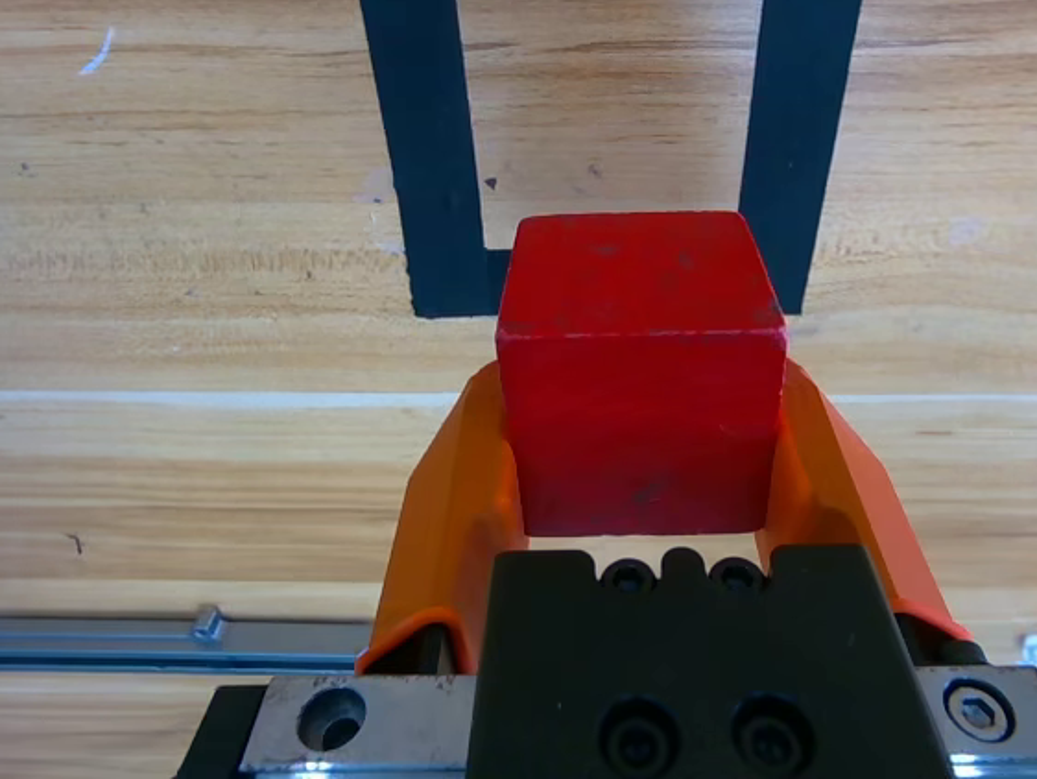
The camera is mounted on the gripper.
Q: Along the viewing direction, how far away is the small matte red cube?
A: 97 mm
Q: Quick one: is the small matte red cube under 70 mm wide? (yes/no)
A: yes
